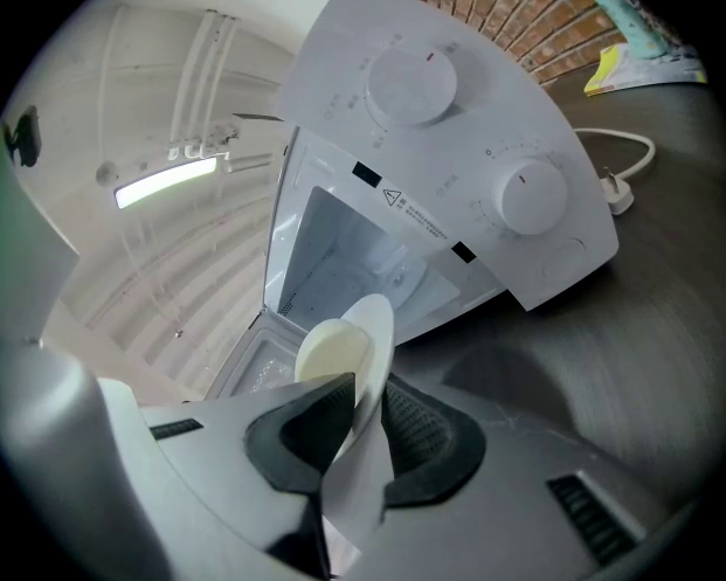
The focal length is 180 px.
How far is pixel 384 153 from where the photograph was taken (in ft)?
0.269

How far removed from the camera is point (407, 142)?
7.3 cm

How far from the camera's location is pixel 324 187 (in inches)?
5.39

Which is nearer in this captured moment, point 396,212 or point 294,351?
point 396,212

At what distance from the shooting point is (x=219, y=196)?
7.689 feet

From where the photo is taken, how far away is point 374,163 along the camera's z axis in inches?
3.49

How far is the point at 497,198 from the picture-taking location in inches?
2.78

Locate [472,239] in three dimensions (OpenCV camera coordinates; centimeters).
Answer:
(7.2, -3.4, 10.1)

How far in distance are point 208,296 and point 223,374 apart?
465.9 centimetres

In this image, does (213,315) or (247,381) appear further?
(213,315)

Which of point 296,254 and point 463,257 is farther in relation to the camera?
point 296,254

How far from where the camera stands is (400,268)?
38.1 centimetres

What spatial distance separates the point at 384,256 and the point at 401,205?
0.365 meters

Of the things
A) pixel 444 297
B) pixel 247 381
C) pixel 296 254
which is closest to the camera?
pixel 444 297

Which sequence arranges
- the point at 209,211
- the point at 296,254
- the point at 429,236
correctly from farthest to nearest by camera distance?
the point at 209,211, the point at 296,254, the point at 429,236

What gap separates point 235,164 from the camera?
1.680 meters

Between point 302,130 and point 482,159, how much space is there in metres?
0.127

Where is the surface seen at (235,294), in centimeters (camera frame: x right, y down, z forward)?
(-361.8, 11.4, 442.2)

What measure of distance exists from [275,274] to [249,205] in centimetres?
427.2

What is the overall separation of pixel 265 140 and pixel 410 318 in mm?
3090

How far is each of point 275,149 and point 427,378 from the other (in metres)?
3.423

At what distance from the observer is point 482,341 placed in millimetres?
162

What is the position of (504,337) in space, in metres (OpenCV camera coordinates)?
(0.136, 0.046, 0.140)
